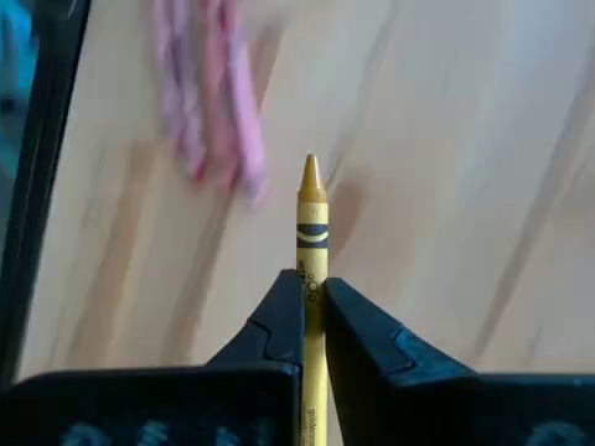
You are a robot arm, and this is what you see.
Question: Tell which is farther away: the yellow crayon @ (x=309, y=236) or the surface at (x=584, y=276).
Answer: The surface at (x=584, y=276).

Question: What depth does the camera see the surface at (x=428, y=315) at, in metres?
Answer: Around 0.185 m.

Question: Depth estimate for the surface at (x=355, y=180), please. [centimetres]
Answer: Around 18.2 cm.

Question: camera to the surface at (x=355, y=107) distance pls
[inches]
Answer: Around 7.0 in.

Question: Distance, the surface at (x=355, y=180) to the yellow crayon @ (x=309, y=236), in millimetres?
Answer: Around 88 mm.

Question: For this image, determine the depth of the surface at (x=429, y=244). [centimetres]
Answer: Around 18.1 cm.

